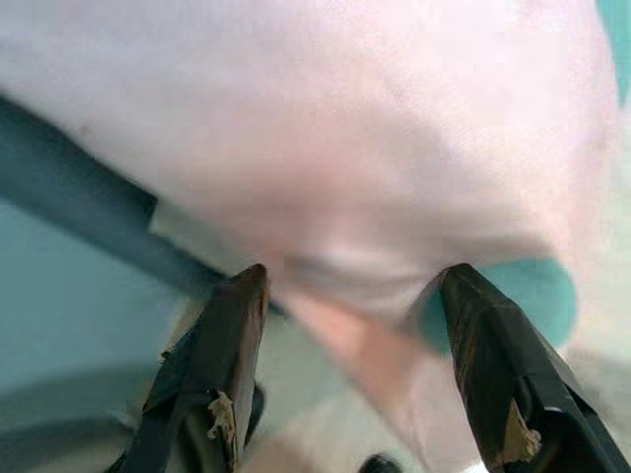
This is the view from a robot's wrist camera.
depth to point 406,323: 11cm.
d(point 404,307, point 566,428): 5cm.
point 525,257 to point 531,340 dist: 3cm.
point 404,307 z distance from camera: 11cm.
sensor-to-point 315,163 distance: 8cm.
